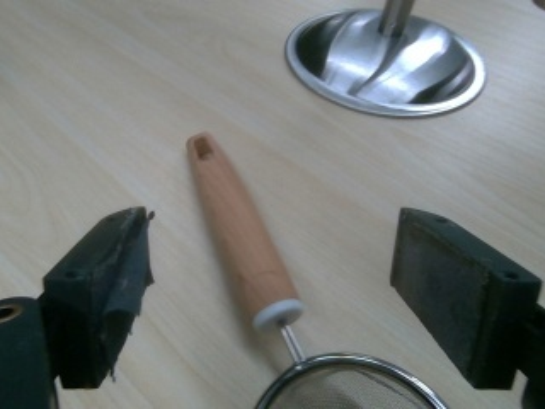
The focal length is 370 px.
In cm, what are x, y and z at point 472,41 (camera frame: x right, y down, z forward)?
(16.0, -13.1, 31.2)

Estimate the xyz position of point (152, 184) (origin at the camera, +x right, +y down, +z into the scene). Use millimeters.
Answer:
(-67, -11, 202)

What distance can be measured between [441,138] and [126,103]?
0.673 feet

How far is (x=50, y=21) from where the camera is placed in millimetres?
303

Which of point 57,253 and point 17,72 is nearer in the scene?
point 57,253

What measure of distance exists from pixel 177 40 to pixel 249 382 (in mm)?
260

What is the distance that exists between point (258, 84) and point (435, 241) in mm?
205

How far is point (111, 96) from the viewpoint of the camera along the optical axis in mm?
247

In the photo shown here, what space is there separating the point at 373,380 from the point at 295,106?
0.562 ft

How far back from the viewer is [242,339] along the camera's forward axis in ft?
0.513

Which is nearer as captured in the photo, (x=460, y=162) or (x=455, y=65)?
(x=460, y=162)

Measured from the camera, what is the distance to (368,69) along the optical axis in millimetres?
272

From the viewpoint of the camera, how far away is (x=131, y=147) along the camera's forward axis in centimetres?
21.9

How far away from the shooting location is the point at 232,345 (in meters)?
0.155

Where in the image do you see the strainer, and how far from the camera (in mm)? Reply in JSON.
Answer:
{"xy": [246, 242], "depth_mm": 162}

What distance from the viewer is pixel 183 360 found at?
0.149 metres

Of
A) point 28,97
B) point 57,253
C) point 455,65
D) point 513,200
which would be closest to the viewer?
point 57,253

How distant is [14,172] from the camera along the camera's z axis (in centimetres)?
20.2
